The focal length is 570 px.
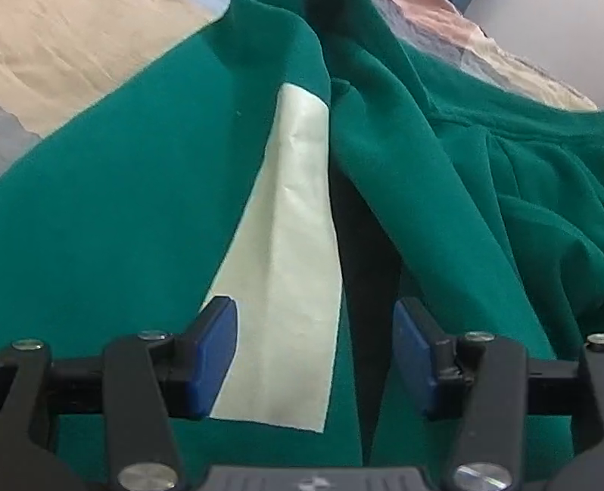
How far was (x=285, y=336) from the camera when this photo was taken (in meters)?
0.203

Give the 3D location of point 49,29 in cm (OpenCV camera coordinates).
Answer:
(-16.8, -13.8, 32.8)

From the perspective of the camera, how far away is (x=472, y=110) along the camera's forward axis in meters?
0.470

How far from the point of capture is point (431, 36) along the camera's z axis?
2.229 ft

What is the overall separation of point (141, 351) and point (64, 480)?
40 mm

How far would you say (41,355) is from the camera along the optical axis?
0.094m

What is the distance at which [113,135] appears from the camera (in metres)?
0.237

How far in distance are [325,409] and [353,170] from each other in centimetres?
13.0

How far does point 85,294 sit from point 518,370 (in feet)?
0.460

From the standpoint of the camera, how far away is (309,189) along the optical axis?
0.254 metres

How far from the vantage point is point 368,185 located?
0.273m

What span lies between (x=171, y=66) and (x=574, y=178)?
0.304 m

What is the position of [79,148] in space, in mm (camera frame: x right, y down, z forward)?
(-93, -38, 221)

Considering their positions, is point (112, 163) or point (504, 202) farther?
point (504, 202)

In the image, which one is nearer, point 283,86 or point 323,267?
point 323,267

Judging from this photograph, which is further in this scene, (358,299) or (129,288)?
(358,299)

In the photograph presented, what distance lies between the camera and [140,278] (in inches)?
7.73

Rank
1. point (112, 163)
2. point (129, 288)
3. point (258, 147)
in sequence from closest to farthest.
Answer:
point (129, 288)
point (112, 163)
point (258, 147)

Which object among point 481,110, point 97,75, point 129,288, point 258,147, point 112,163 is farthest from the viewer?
point 481,110

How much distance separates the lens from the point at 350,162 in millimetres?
282

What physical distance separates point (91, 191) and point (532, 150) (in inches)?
14.36

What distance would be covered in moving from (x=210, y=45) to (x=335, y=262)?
0.181m

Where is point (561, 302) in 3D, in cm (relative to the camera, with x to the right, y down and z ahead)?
(14.0, 3.4, 28.6)
